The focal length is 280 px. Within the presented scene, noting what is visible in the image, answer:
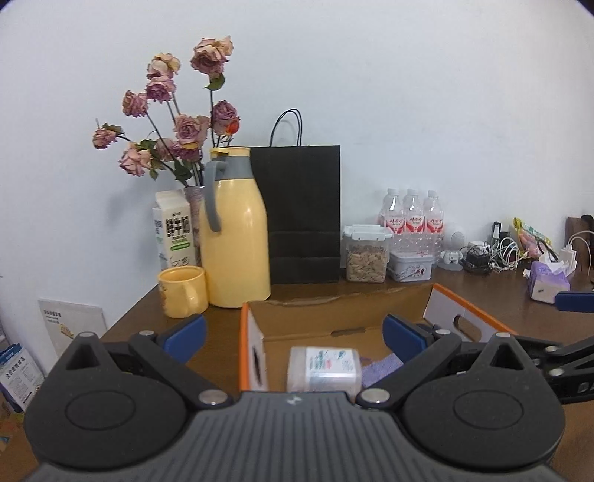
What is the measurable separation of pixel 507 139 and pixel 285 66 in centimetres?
76.6

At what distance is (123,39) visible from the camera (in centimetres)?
60.1

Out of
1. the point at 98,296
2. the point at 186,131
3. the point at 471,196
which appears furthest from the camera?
the point at 98,296

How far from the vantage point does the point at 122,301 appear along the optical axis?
0.810 m

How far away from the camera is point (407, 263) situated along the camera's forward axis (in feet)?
2.119

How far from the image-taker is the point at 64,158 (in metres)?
0.689

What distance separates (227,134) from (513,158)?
36.16 inches

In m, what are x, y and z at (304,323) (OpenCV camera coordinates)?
(0.016, 0.118, 0.421)

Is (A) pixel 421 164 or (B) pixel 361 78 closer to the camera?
(B) pixel 361 78

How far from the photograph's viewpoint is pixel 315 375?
0.904 ft

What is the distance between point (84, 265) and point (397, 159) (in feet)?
3.558

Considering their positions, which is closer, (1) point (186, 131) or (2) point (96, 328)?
(1) point (186, 131)

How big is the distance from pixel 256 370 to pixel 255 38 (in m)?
0.820

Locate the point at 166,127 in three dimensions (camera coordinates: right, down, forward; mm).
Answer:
(-369, -349, 685)

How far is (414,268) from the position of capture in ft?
2.127

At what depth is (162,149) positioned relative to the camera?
0.595 m

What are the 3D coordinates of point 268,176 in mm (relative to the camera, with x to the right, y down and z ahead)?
(-61, -168, 632)

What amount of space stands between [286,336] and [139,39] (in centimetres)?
98.3

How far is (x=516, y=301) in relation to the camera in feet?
1.580

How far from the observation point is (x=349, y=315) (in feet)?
1.414

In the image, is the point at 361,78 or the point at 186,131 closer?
the point at 186,131

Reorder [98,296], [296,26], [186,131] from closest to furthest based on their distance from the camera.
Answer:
[186,131], [296,26], [98,296]

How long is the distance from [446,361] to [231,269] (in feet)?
1.554
